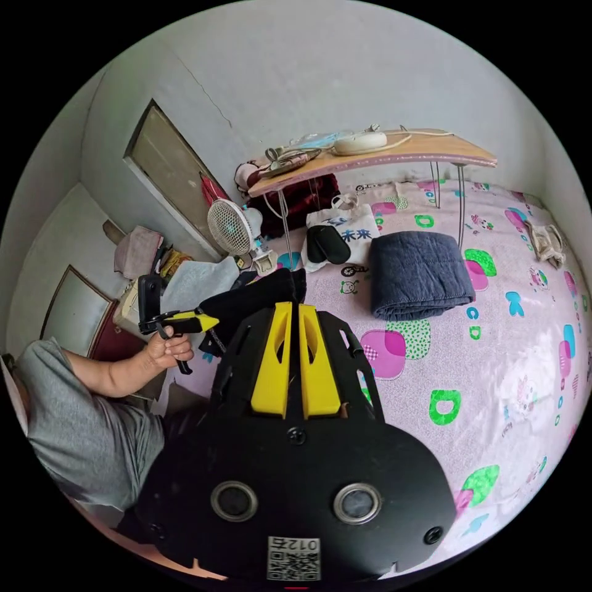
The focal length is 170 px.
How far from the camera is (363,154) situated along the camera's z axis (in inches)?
20.92

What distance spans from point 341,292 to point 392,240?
0.35 m

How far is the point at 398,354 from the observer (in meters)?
0.59

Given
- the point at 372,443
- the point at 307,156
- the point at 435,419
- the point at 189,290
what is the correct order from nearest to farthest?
1. the point at 372,443
2. the point at 435,419
3. the point at 307,156
4. the point at 189,290

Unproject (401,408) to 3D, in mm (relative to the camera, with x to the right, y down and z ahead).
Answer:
(369, 372, 485)

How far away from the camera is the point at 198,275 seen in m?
0.97

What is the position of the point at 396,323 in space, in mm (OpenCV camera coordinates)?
(410, 82, 653)

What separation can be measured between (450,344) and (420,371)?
0.551 ft

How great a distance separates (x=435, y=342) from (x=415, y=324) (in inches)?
4.45

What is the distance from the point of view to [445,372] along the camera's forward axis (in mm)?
474

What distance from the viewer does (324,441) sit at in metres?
0.04

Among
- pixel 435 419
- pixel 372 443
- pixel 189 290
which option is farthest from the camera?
pixel 189 290

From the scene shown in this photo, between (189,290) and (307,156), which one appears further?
(189,290)

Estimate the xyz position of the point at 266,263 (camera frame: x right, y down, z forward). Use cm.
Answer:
(-22.2, -28.6, 120.4)

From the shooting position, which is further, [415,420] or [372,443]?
[415,420]

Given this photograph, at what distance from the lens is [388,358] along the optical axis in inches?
23.58

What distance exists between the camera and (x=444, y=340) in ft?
1.73

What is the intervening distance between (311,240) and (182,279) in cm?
84.0

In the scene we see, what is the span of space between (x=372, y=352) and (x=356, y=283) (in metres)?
0.36

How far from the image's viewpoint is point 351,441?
0.04 metres

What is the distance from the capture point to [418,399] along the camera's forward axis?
47.5 cm

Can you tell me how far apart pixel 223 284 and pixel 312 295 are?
494 millimetres

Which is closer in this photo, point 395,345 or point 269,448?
point 269,448
